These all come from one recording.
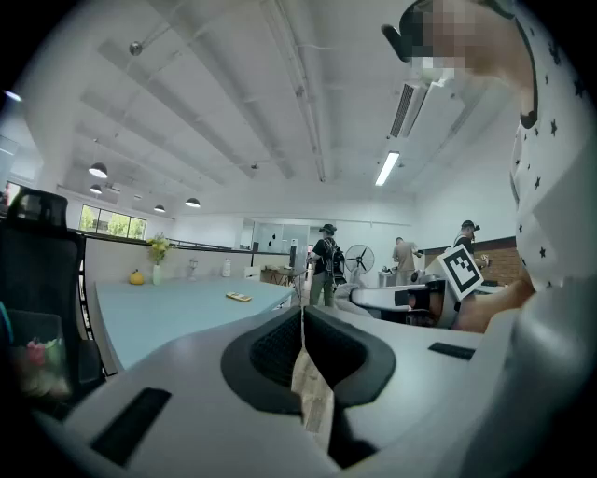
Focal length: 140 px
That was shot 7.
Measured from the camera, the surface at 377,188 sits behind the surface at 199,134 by 1.4 meters.
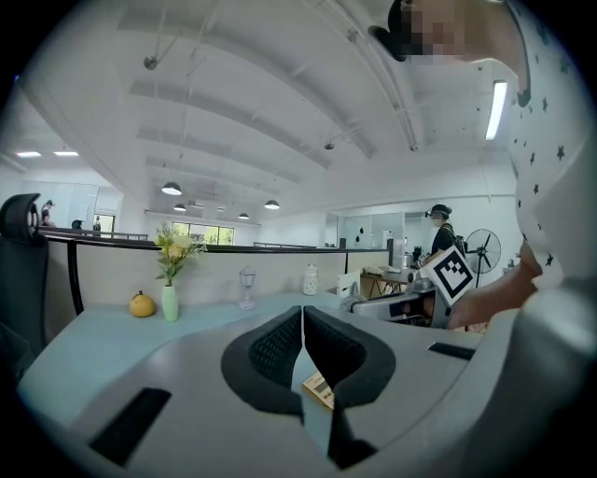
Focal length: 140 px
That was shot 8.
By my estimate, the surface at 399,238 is 4.3 meters from the camera.
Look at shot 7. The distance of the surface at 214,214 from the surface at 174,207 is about 2.8 meters.
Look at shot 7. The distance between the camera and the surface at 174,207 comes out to 5.5 meters.
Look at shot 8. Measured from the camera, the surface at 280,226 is 5.8 meters away.
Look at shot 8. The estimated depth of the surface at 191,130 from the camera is 2.4 meters.
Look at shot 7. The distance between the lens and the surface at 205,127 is 2.5 meters.
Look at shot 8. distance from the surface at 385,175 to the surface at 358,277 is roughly 3.3 meters
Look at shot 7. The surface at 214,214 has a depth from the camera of 5.1 meters.
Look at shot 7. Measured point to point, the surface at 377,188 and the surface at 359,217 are 1.1 meters apart.
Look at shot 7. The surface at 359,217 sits 4.0 meters from the camera.
